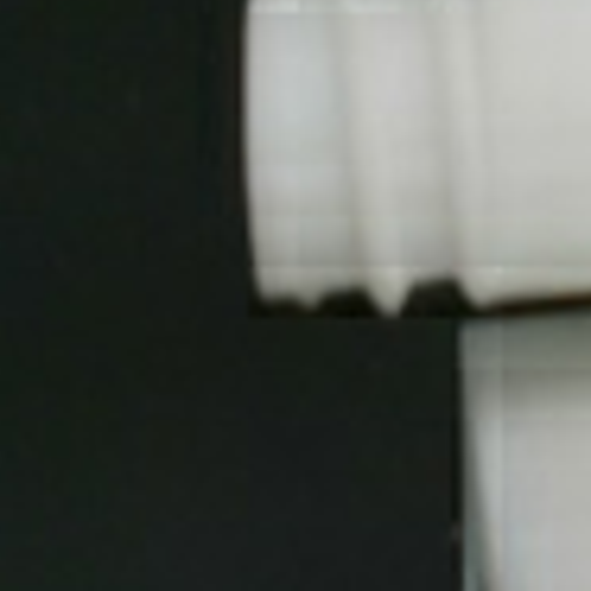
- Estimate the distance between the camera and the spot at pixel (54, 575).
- 16.6 cm
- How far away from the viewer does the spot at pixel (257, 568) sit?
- 16.0 cm
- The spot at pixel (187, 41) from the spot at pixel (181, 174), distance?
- 1.1 cm
